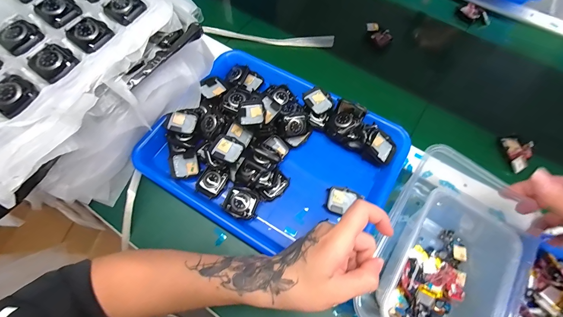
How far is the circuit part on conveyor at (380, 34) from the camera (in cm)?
48.3
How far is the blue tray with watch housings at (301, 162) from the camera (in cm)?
36.5
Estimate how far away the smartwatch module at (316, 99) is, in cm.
39.2
